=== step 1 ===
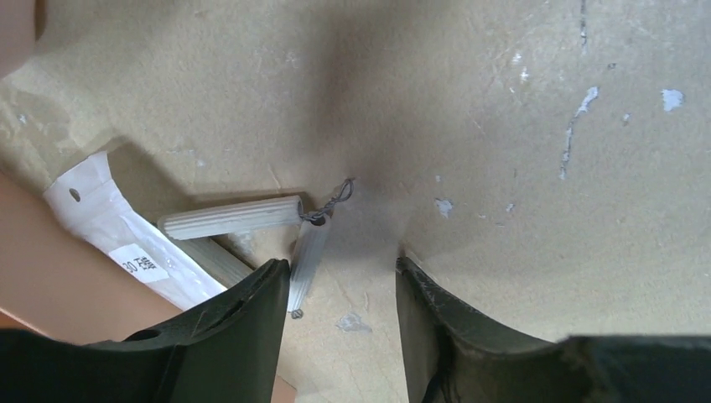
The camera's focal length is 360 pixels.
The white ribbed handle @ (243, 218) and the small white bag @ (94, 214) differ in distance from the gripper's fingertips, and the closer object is the white ribbed handle.
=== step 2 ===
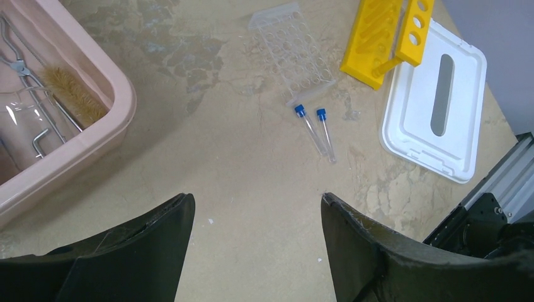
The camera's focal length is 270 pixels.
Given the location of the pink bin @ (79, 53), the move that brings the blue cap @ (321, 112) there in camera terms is 21.9 cm left, 1.4 cm up and 20.9 cm back.
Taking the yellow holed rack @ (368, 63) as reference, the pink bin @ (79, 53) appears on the left side in the photo.
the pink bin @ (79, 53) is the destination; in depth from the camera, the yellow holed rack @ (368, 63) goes closer
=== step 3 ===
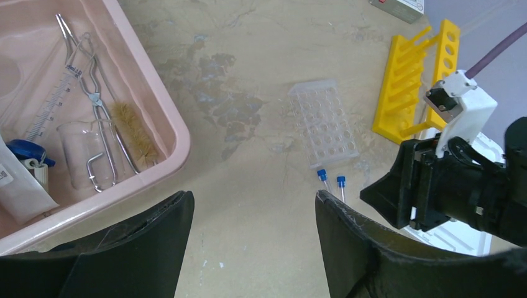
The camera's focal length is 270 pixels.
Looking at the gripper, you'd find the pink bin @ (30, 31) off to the left in this shot.
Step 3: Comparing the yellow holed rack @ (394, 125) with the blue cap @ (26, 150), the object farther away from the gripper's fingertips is the yellow holed rack.
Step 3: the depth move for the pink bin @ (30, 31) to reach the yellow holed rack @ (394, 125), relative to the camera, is farther
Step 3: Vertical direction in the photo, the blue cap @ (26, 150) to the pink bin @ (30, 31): up.
